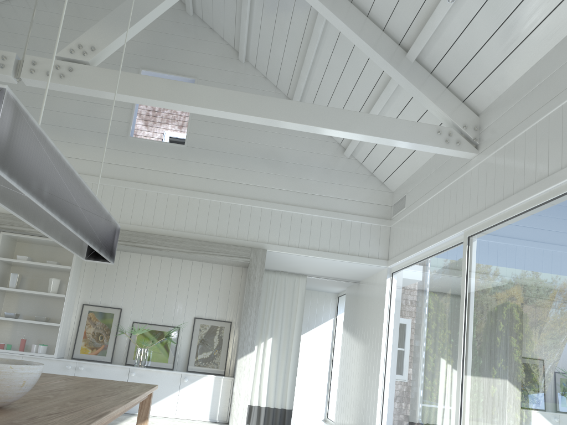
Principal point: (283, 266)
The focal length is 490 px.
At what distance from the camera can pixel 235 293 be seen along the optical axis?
21.5 feet

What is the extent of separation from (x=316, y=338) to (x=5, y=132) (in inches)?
319

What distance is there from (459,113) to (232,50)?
11.9 feet

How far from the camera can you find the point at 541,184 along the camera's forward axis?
11.2ft

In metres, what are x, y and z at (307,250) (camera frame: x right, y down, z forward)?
(0.32, -0.21, 6.42)

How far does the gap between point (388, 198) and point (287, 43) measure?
239cm

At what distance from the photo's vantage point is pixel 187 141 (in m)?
6.47

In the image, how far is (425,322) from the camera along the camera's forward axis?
17.2 feet

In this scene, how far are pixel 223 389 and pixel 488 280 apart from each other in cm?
347

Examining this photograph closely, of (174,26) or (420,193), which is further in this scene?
(174,26)

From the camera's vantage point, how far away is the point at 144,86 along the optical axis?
4.11m

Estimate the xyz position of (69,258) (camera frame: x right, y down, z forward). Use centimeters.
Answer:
(-285, -10, 650)

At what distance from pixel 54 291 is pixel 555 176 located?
18.3ft

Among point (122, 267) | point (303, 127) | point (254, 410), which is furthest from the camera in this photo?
point (254, 410)

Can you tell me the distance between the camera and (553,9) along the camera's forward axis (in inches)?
133

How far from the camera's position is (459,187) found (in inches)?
186

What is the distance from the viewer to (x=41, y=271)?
253 inches

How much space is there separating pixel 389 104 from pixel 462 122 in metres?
1.08

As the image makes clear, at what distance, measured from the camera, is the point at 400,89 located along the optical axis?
4999 millimetres

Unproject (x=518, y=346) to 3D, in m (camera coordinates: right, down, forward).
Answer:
(1.68, 0.58, 3.49)

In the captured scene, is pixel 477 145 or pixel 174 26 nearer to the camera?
pixel 477 145

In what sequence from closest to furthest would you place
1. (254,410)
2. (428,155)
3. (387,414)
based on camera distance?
(428,155) → (387,414) → (254,410)

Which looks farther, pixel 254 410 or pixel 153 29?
pixel 254 410
